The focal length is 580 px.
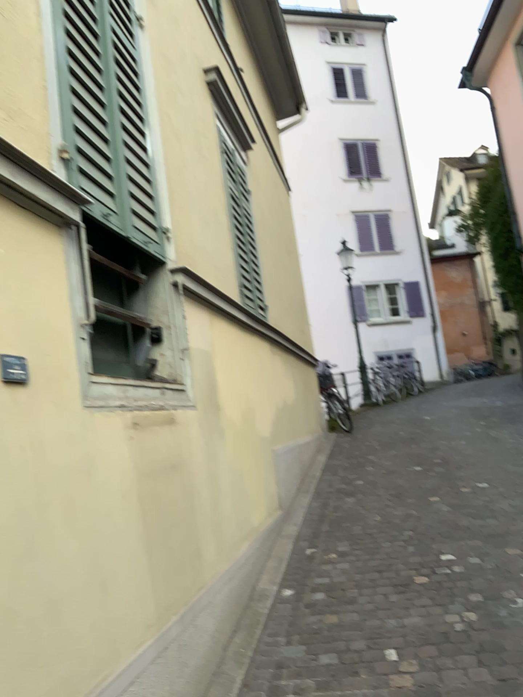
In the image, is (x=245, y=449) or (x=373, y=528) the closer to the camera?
(x=245, y=449)

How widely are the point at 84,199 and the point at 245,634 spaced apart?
232 cm

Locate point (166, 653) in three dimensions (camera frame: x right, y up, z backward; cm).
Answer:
(-36, -116, -220)

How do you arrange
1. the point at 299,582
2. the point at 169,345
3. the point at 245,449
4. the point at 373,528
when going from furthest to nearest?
the point at 373,528 → the point at 245,449 → the point at 299,582 → the point at 169,345

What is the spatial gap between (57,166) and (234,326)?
2443mm

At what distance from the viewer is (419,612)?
306 cm

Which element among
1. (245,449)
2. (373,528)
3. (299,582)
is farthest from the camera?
(373,528)

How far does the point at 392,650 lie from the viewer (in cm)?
275

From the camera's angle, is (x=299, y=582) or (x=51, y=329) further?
(x=299, y=582)

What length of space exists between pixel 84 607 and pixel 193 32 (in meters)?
4.44

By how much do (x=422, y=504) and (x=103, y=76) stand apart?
3893 mm

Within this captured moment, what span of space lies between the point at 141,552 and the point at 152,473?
34 cm

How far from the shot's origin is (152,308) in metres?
3.14

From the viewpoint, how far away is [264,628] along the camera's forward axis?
10.3ft

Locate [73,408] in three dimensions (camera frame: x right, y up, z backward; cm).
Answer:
(-63, -21, -194)

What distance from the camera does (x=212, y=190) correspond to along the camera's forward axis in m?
4.44

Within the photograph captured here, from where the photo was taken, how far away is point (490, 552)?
3721 mm

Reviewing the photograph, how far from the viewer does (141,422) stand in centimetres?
246

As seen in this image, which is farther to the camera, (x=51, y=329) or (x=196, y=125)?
(x=196, y=125)

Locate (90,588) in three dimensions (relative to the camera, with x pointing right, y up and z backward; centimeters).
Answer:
(-54, -75, -182)

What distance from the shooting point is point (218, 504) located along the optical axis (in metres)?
3.27

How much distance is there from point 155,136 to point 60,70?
1.03 m

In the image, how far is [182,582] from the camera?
2.55 meters
